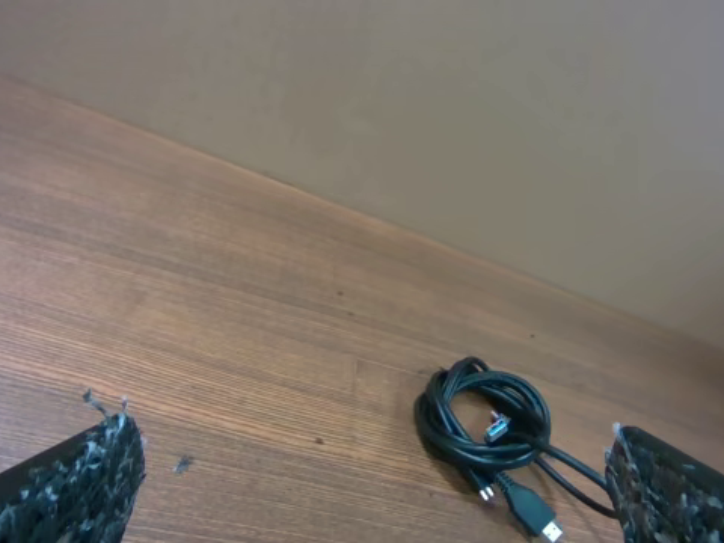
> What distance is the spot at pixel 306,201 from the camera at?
23.2in
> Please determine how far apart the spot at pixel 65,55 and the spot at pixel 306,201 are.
11.9in
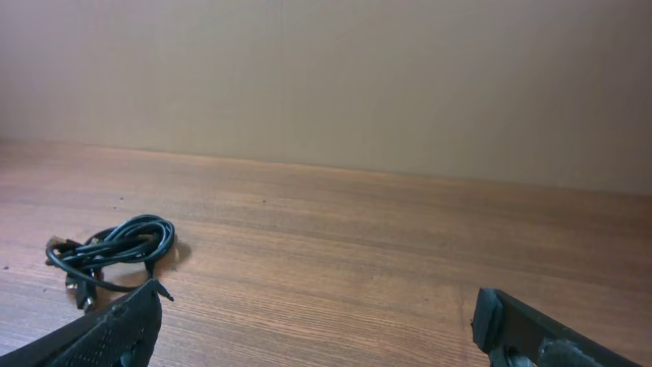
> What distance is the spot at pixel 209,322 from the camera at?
12.1in
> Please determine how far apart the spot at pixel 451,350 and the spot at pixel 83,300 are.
13.6in
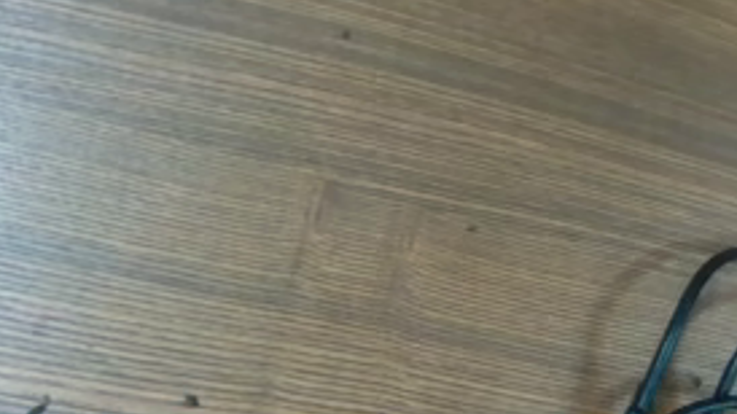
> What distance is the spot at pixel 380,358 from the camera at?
13.0in
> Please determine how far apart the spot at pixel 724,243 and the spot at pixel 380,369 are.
6.2in
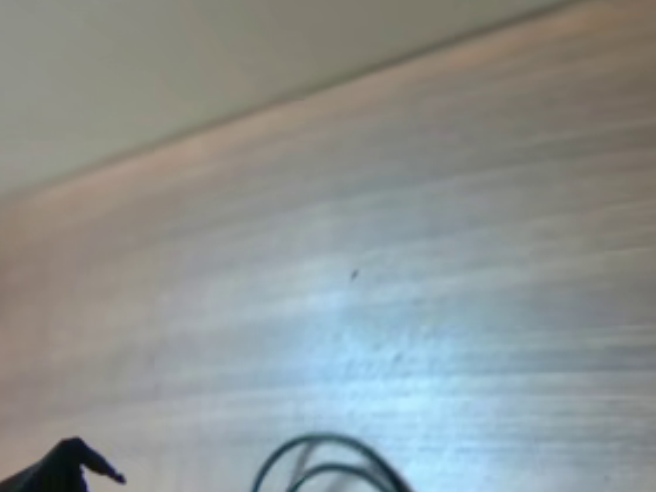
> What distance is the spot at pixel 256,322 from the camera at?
23.8in
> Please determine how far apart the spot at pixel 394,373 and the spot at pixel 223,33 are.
10.4in
